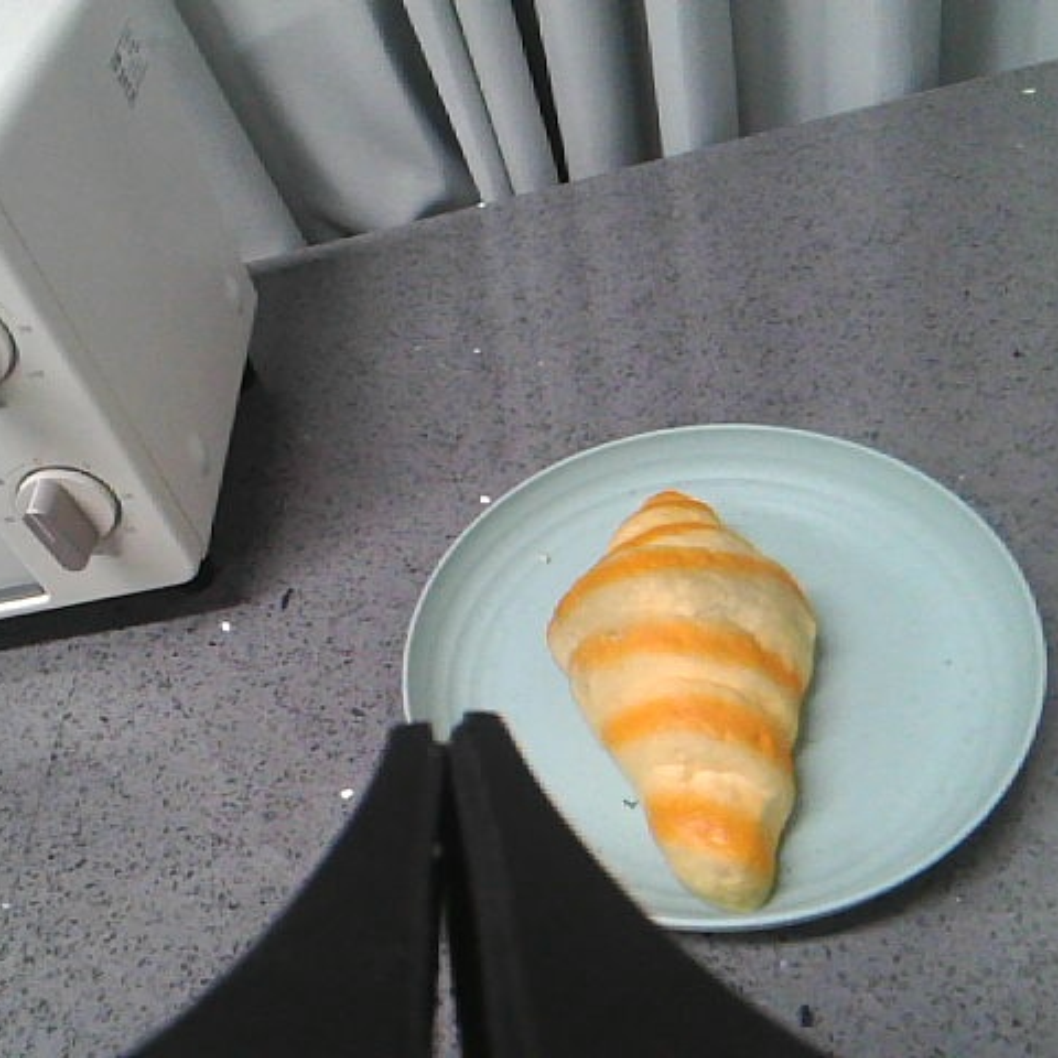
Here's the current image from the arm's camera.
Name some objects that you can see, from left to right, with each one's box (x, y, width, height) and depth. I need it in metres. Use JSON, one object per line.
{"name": "light green plate", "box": [403, 425, 642, 505], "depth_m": 0.339}
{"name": "croissant", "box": [547, 492, 271, 418], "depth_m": 0.323}

